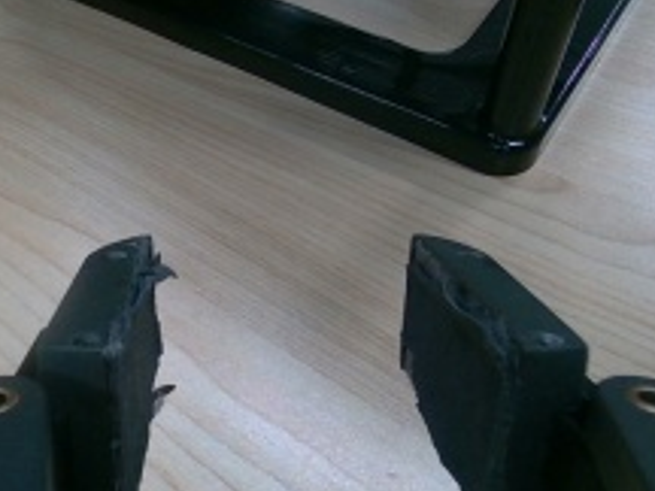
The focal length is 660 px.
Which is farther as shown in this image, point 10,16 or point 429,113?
point 10,16

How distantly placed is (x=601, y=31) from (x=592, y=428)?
200mm

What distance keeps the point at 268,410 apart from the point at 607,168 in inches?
5.17

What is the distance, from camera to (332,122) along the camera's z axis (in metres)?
0.233

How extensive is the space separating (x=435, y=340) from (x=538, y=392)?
2.0cm

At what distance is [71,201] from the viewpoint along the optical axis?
0.215 m

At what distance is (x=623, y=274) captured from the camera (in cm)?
20.1

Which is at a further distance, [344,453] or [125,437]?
[344,453]

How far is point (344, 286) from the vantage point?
198 millimetres

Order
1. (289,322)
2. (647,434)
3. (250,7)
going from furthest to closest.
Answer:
(250,7) > (289,322) > (647,434)

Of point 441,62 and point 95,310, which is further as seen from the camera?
point 441,62

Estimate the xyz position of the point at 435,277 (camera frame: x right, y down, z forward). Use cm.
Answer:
(1.4, 0.4, 9.4)

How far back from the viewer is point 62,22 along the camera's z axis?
0.266 meters

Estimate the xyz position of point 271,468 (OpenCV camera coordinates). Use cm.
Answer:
(-1.5, 5.7, 16.9)

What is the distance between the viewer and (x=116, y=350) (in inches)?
2.76

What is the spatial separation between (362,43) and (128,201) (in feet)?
0.325

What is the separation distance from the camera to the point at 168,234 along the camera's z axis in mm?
208

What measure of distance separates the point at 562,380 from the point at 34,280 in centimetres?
17.0

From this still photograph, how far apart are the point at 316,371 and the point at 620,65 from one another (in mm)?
155

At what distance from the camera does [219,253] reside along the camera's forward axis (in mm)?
204

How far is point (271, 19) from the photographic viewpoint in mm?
246

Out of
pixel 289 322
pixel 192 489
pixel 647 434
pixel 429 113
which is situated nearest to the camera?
pixel 647 434

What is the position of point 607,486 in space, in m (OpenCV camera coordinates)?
(0.027, 0.023, 0.067)
